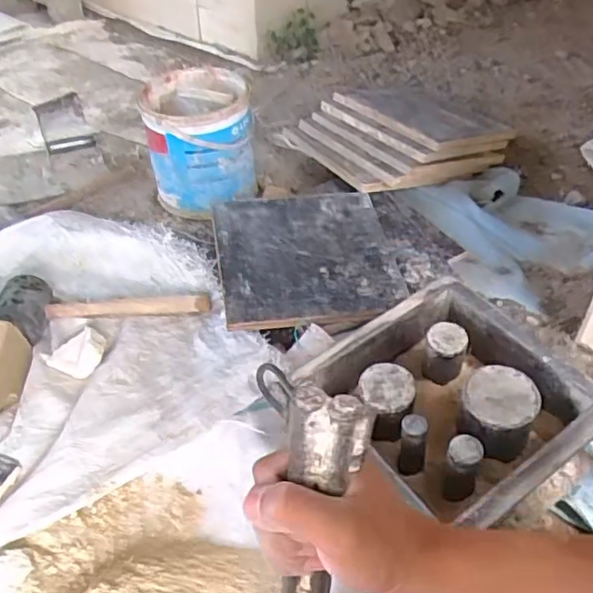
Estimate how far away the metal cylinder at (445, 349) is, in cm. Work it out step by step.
Edge pixels: (443, 321), (443, 385)
True size ≈ 7.1 cm
Size in pixels = 385 − 321 = 64 px
Focal length ≈ 610 px
Distance = focal length × true size ÷ size in pixels = 610 × 7.1 ÷ 64 = 67.7 cm
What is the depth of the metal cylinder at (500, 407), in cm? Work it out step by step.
Edge pixels: (501, 365), (501, 462)
True size ≈ 10.0 cm
Size in pixels = 462 − 365 = 97 px
Distance = focal length × true size ÷ size in pixels = 610 × 10.0 ÷ 97 = 62.9 cm
